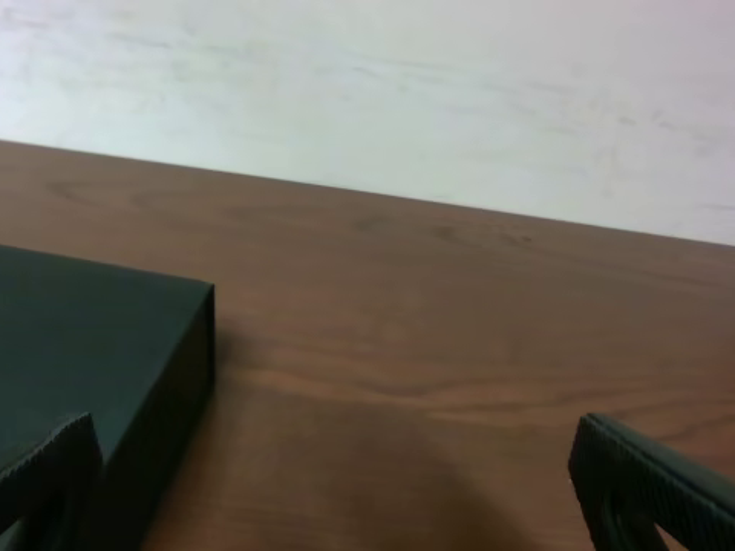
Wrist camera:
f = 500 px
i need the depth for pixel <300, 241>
It's 19.5 in away.
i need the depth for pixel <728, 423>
It's 14.8 in away.
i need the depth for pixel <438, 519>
It's 10.7 in away.
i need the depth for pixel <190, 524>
It's 9.6 in away.
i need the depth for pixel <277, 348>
It's 14.2 in away.
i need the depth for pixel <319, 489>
It's 10.8 in away.
